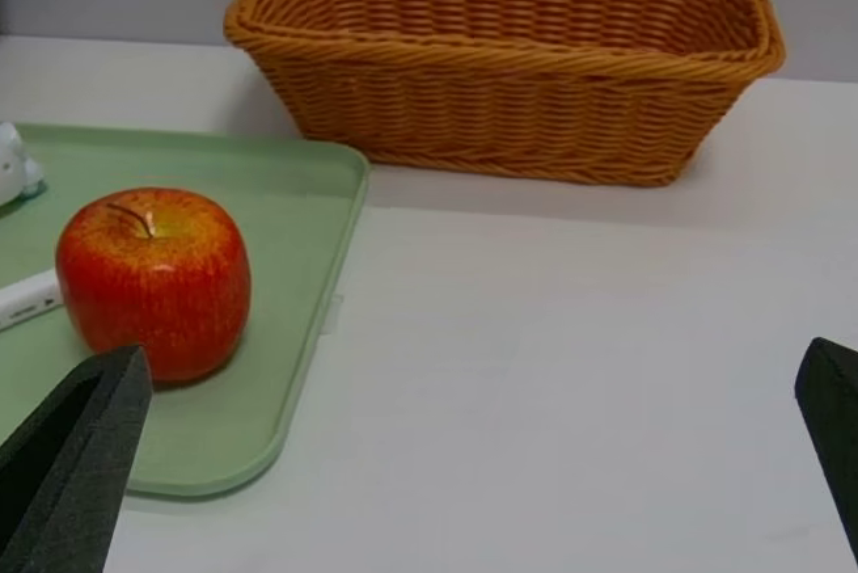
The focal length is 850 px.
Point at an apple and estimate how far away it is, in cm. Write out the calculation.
Position in the image: (153, 279)
Edge pixels: (60, 287), (250, 287)
Apparent size = 250 - 60 = 190 px
Real size ~ 7.4 cm
Depth = focal length * real size / apparent size = 850 * 7.4 / 190 = 33.1 cm
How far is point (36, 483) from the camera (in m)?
0.091
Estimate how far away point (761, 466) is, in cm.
34.0
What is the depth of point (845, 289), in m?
0.423
